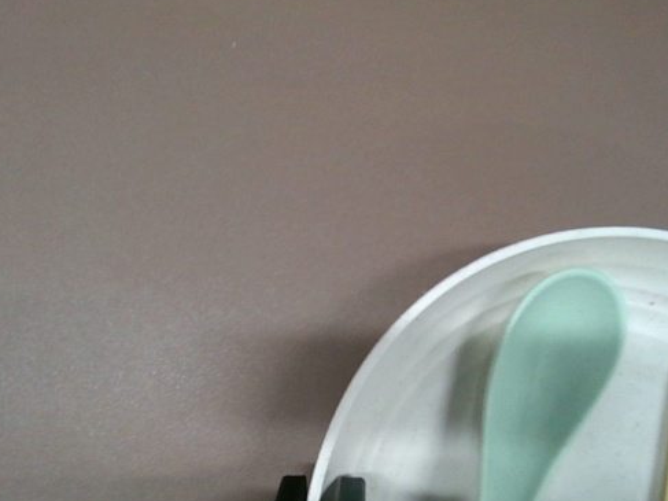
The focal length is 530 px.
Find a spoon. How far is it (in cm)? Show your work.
Pixel: (543, 391)
Edge pixels: (487, 387), (574, 433)
Apparent span = sqrt((574 - 487)^2 + (433 - 387)^2) = 98 px
Real span: about 3.3 cm
Depth = focal length * real span / apparent span = 530 * 3.3 / 98 = 17.8 cm
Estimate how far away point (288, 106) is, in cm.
18.4
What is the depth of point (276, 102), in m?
0.184
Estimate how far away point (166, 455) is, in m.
0.171
